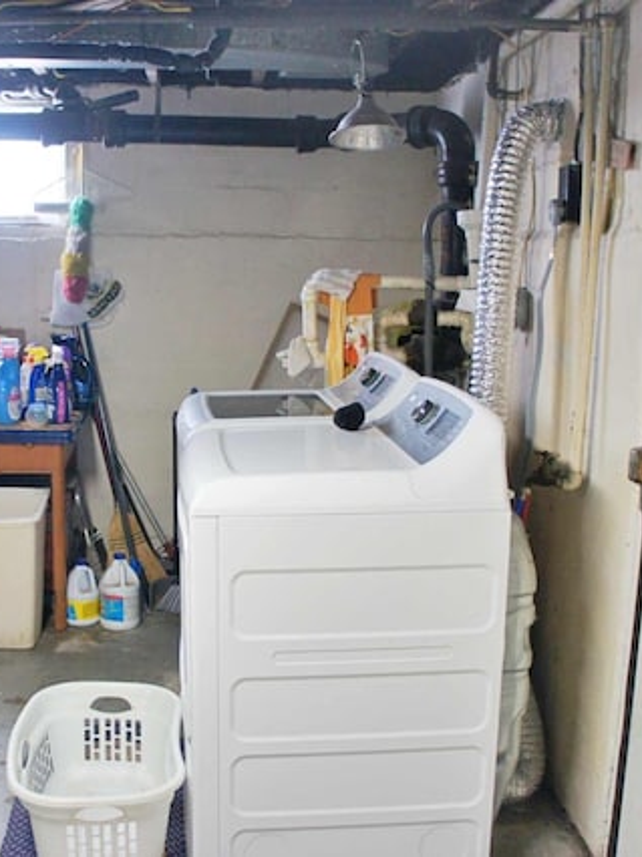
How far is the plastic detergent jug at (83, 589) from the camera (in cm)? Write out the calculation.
Edge pixels: (83, 559), (83, 627)
Physical size ≈ 26.9 cm
Size in pixels = 627 - 559 = 68 px
Focal length ≈ 960 px
Depth = focal length * physical size / size in pixels = 960 * 26.9 / 68 = 379.8 cm
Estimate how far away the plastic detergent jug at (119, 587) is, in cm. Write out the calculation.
Edge pixels: (120, 552), (119, 631)
Physical size ≈ 31.1 cm
Size in pixels = sqrt((120 - 119)^2 + (631 - 552)^2) = 79 px
Depth = focal length * physical size / size in pixels = 960 * 31.1 / 79 = 377.9 cm
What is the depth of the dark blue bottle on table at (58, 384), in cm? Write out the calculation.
Edge pixels: (57, 345), (62, 424)
Physical size ≈ 31.1 cm
Size in pixels = sqrt((62 - 57)^2 + (424 - 345)^2) = 79 px
Depth = focal length * physical size / size in pixels = 960 * 31.1 / 79 = 377.9 cm
